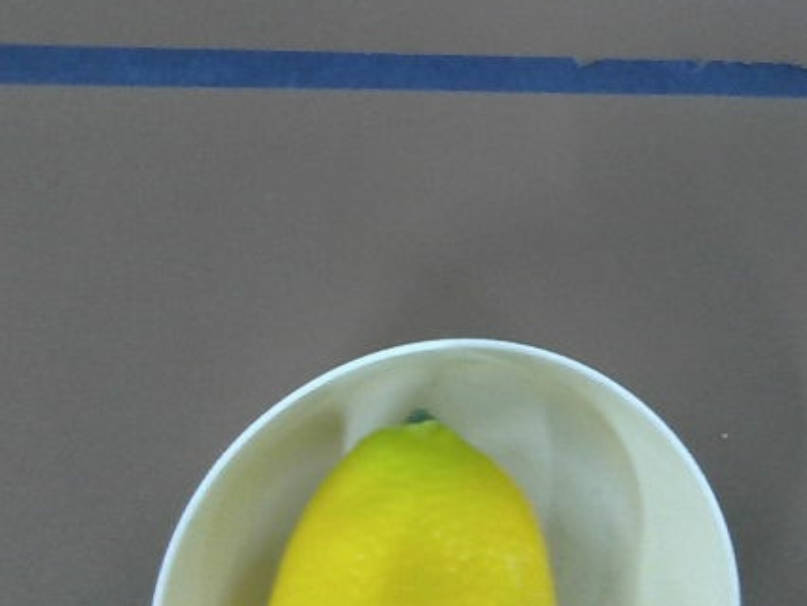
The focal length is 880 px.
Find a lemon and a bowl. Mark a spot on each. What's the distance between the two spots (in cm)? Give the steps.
Lemon: at (412, 544), depth ≈ 16.1 cm
Bowl: at (703, 504), depth ≈ 19.2 cm
Offset across the image ≈ 6.0 cm
Depth offset = 19.2 - 16.1 = 3.1 cm
Distance = √(offset across the image² + depth offset²) = √(6.0² + 3.1²) = 6.8 cm
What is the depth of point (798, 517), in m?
0.238
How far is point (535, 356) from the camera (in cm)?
19.0
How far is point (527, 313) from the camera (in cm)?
23.2
